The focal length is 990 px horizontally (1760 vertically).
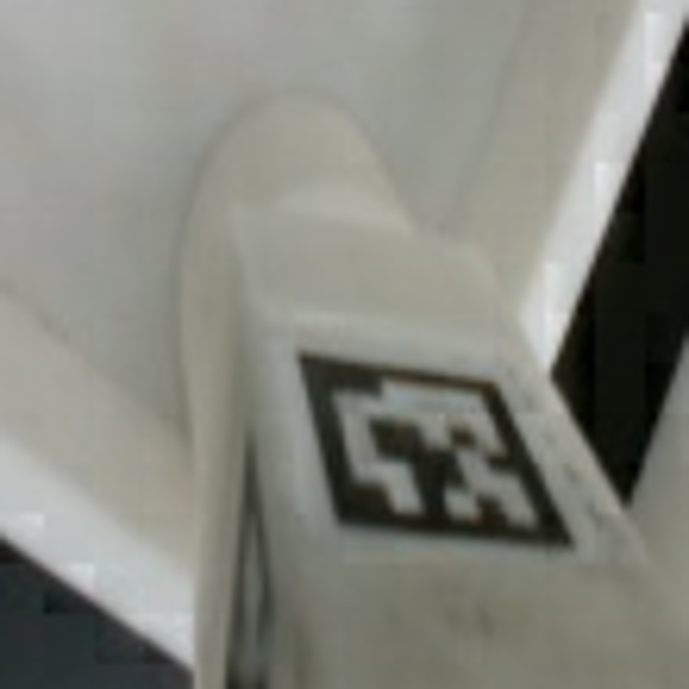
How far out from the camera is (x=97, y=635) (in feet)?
0.504

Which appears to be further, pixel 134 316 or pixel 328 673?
pixel 134 316

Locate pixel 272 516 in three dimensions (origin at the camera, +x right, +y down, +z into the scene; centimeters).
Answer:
(-0.5, 0.7, 7.3)

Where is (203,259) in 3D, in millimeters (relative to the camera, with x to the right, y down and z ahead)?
(-19, -6, 135)

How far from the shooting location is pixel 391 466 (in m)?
0.079

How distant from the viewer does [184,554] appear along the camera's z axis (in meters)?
0.123

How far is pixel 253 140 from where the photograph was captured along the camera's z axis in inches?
5.43

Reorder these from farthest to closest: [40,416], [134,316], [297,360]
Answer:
[134,316] > [40,416] > [297,360]

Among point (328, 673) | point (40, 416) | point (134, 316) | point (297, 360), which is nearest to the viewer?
point (328, 673)

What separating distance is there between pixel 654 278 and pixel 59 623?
99 millimetres

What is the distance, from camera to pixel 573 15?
13.2cm

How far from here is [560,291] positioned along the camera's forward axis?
4.91 inches

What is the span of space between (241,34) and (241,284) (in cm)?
4.8

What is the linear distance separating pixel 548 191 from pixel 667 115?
39 millimetres

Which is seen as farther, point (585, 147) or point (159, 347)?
point (159, 347)

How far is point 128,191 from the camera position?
14.0 cm

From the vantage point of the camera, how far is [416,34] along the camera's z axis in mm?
144

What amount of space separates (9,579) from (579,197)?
3.46 inches

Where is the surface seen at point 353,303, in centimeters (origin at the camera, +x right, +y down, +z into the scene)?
(0.1, -0.2, 9.7)

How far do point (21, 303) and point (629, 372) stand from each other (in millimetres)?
95

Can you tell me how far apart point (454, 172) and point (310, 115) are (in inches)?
0.92

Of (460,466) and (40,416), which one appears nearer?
(460,466)

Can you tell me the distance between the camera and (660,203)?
0.158 metres
